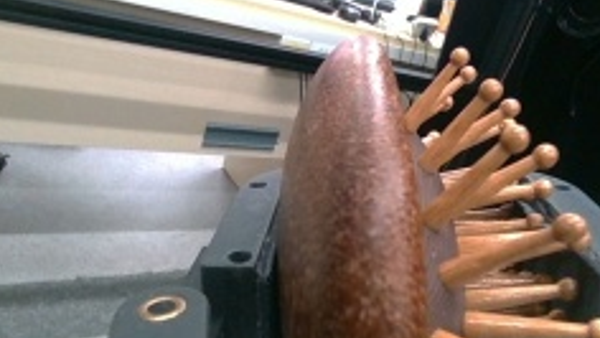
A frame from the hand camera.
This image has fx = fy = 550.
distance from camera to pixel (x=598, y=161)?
approximately 1.30 meters
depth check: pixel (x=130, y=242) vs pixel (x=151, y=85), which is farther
pixel (x=130, y=242)
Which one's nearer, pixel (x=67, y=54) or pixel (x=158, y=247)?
pixel (x=67, y=54)
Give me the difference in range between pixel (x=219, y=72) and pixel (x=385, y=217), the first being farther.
approximately 1.29 meters
